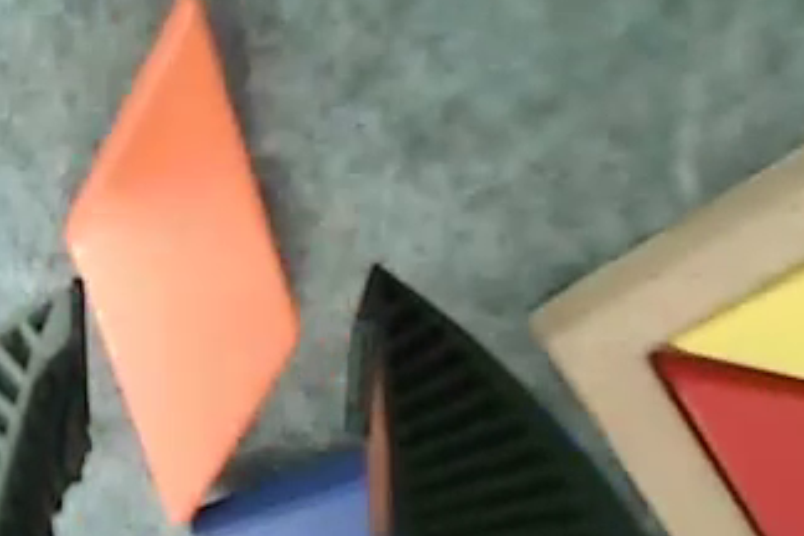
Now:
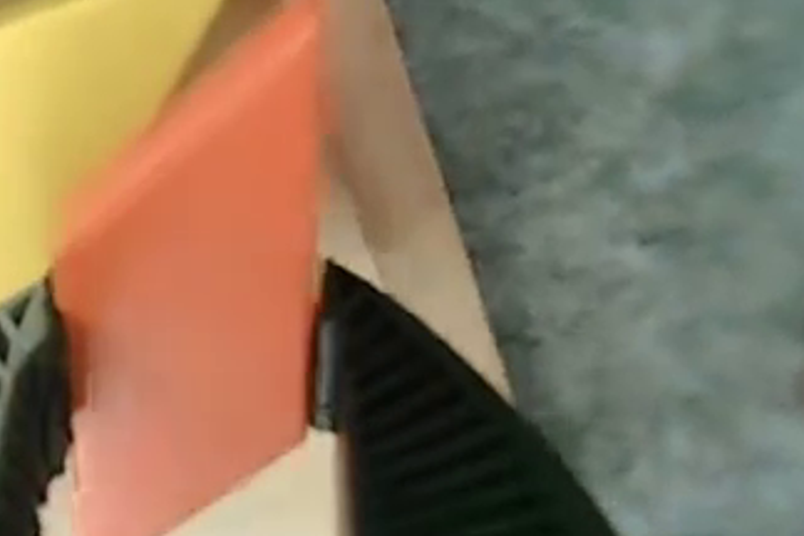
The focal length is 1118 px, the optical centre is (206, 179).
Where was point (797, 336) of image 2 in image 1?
out of view
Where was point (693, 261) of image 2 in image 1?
out of view
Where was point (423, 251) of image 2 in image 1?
out of view
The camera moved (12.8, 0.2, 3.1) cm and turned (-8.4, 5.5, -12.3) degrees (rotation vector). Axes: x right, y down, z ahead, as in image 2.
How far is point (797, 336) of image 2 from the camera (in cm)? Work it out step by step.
In image 1: out of view, so can't triangulate
Estimated depth ≈ 14.3 cm
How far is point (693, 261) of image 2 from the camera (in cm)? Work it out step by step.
In image 1: out of view, so can't triangulate
Estimated depth ≈ 13.7 cm
